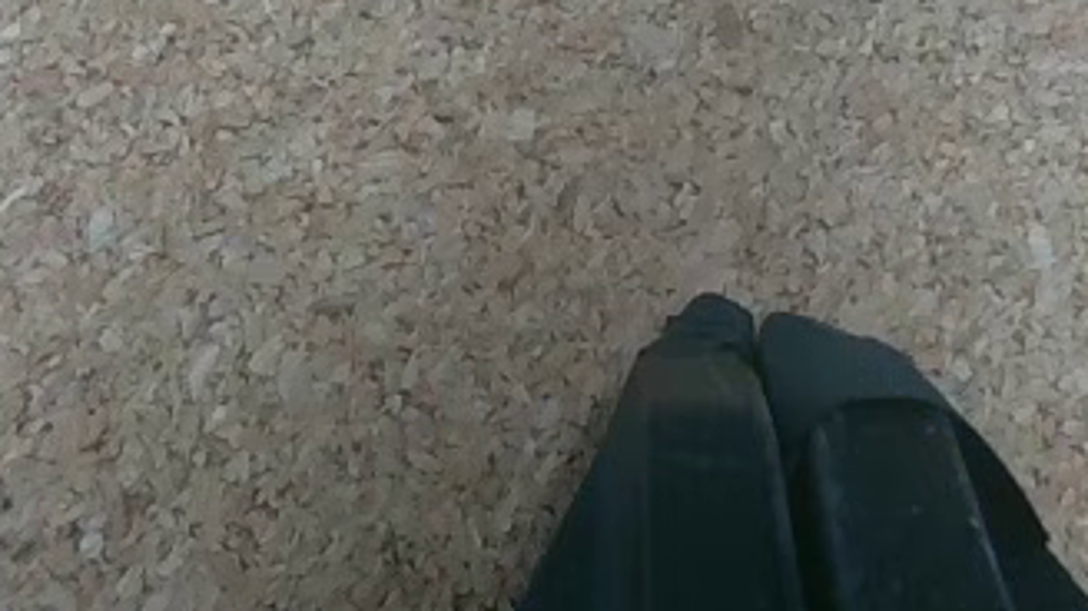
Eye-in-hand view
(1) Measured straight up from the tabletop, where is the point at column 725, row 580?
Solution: 3.9 cm.
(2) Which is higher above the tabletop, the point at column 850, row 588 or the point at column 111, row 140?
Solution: The point at column 850, row 588.
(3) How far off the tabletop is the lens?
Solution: 10.4 cm.
